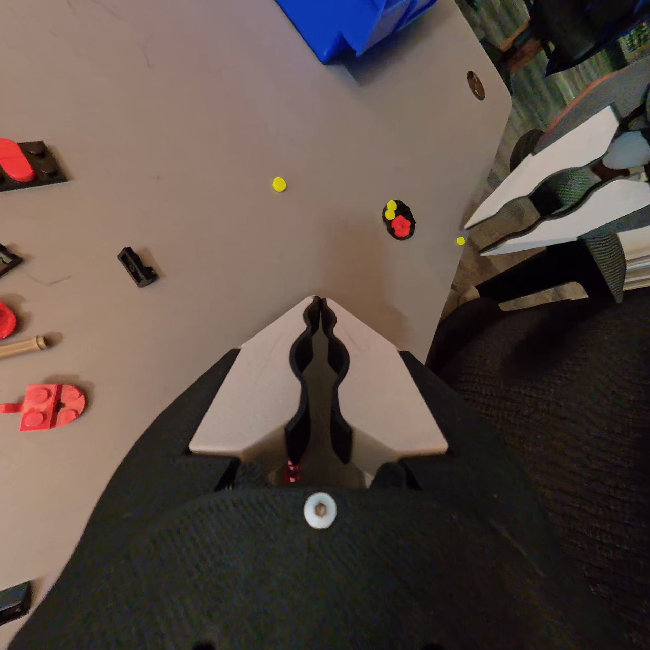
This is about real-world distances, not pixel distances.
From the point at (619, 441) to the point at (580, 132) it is 190 millimetres.
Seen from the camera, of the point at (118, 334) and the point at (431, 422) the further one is the point at (118, 334).
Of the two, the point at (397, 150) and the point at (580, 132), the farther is the point at (397, 150).
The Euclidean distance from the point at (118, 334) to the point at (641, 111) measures 314 millimetres.
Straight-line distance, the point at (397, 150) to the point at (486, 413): 217 millimetres.
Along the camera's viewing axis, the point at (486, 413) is 180 millimetres out.
